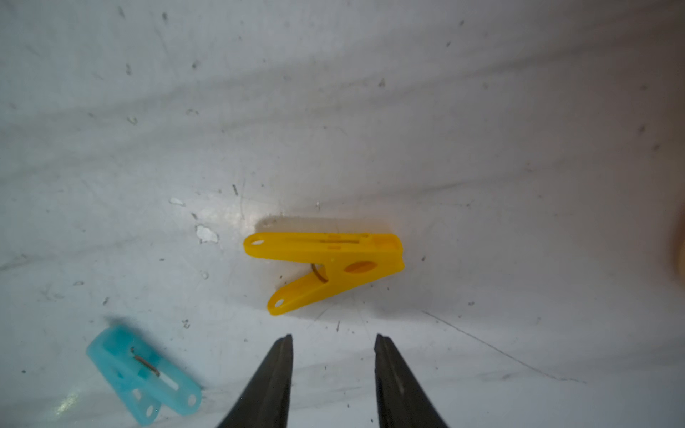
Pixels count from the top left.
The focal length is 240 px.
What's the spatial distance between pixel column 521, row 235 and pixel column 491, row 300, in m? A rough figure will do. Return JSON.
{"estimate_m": 0.03}
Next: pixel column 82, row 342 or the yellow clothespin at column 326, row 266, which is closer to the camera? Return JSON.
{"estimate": "yellow clothespin at column 326, row 266"}
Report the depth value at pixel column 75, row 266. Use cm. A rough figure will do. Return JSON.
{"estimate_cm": 10}
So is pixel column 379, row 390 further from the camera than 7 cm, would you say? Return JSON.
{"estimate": true}
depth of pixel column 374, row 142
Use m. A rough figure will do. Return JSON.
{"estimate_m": 0.08}
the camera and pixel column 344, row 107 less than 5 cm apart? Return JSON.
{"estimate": false}
